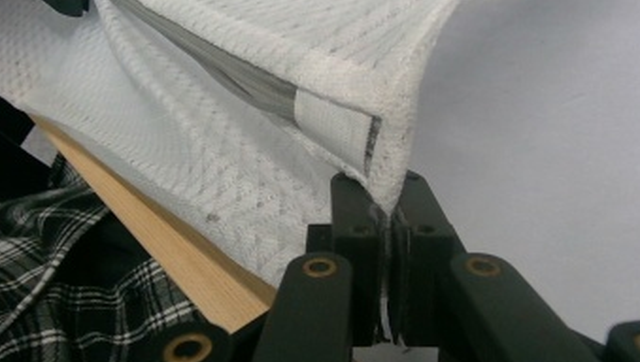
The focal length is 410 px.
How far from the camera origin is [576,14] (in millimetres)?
147

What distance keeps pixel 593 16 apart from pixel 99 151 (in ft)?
0.799

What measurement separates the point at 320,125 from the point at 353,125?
1.8 centimetres

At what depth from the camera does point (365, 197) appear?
97 millimetres

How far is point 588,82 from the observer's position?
0.138 meters

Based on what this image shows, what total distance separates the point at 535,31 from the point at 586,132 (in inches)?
1.80

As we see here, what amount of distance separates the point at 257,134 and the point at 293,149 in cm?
2.1

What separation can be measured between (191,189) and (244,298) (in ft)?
0.177

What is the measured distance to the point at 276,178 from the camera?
0.168m

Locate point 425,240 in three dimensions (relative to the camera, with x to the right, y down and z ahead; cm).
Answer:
(2.0, 1.1, 7.6)

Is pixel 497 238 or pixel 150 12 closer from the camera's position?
pixel 497 238

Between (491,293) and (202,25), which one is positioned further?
(202,25)

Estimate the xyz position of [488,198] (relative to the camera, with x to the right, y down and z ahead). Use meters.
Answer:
(0.058, 0.006, 0.139)

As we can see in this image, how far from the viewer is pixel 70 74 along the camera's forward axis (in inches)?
10.60

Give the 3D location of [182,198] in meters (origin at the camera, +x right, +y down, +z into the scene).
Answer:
(-0.062, 0.008, 0.189)

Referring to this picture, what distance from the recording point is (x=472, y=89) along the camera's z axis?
0.506 ft

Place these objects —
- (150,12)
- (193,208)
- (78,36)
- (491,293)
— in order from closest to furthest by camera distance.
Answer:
(491,293)
(193,208)
(150,12)
(78,36)

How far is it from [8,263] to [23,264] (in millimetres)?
11

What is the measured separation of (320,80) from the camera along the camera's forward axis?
127 millimetres

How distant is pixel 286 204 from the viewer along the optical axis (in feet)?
0.535

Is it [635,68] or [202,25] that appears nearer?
[635,68]

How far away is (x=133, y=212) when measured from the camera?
0.221m

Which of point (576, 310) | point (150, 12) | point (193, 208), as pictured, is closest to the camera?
point (576, 310)
